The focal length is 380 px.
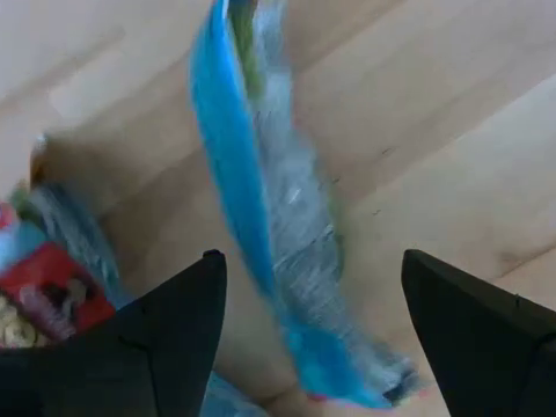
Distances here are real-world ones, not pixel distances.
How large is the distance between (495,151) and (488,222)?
2.2cm

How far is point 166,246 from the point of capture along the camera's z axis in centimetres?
12.3

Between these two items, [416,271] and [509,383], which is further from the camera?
[416,271]

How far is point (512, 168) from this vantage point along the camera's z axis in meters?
0.112

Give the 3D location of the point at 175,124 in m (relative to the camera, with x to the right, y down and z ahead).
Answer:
(-0.033, -0.027, 0.121)

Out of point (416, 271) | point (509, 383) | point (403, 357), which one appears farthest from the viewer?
point (403, 357)

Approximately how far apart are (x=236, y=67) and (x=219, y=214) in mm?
47

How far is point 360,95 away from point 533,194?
0.061 meters

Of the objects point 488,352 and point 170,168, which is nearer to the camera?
point 488,352

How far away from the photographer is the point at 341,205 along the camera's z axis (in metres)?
0.117

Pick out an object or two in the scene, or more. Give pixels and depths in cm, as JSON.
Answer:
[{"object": "table", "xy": [520, 127], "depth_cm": 11.1}]

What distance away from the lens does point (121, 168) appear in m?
0.123

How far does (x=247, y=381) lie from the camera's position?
123mm

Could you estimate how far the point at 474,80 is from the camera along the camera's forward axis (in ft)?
0.367

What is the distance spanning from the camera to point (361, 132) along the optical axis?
0.115 meters

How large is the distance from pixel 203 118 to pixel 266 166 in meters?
0.023

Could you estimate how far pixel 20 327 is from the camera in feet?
0.285

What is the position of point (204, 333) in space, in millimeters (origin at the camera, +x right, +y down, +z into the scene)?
(-16, 27, 83)
